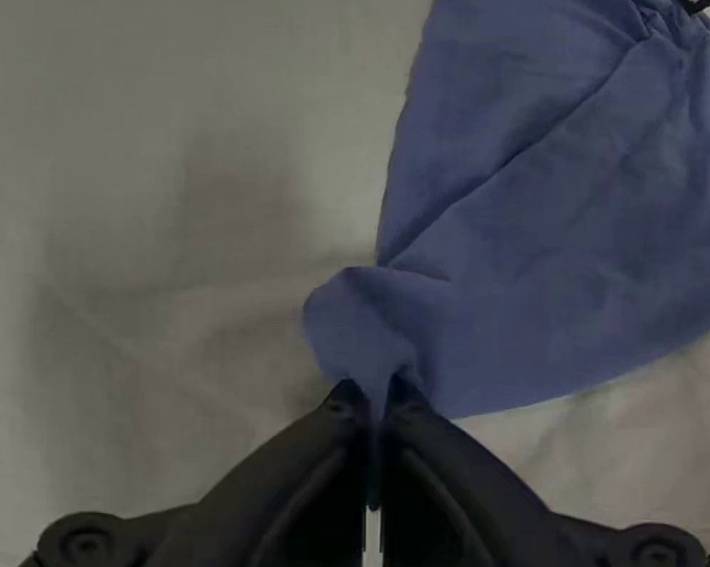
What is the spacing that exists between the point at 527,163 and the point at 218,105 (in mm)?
152

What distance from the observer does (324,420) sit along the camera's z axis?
0.094 m

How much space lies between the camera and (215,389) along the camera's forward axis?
0.444 ft

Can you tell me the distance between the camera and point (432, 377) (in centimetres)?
15.1

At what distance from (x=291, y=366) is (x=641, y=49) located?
0.344 meters

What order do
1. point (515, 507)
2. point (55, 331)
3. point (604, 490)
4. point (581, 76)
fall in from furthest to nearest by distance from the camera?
point (581, 76) → point (604, 490) → point (55, 331) → point (515, 507)

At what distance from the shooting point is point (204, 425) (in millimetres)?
132

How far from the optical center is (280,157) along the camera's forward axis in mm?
161

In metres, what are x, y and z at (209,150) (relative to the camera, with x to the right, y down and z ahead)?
(-0.061, -0.053, 0.156)

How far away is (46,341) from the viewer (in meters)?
0.125

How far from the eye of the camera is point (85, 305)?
13.2 centimetres

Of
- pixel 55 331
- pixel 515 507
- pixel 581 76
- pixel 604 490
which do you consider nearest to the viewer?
pixel 515 507

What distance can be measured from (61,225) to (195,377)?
8.2cm

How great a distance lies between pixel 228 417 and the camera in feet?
0.440

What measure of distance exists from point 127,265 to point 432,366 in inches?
4.76

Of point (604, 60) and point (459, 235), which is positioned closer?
point (459, 235)

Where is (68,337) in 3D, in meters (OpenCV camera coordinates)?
(-0.105, 0.024, 0.128)

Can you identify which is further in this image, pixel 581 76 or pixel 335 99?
pixel 581 76

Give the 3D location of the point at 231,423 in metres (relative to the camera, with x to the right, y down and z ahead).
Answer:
(-0.043, 0.049, 0.134)

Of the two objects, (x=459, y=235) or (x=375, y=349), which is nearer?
(x=375, y=349)

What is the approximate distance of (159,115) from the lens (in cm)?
15.6

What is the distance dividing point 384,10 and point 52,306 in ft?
0.741

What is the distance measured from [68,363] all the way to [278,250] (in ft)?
0.299
